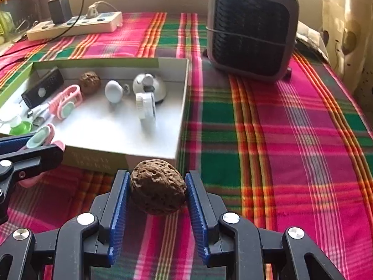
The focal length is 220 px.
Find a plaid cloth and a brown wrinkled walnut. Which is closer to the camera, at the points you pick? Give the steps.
Plaid cloth: at (281, 153), depth ≈ 18.8 cm
Brown wrinkled walnut: at (158, 191), depth ≈ 10.0 cm
Depths: 10.0 < 18.8
Closer to the camera: brown wrinkled walnut
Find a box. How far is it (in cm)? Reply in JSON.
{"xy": [120, 158], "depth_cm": 16.4}
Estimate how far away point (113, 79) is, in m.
0.29
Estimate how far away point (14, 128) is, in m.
0.22
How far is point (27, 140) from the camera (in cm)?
14.2
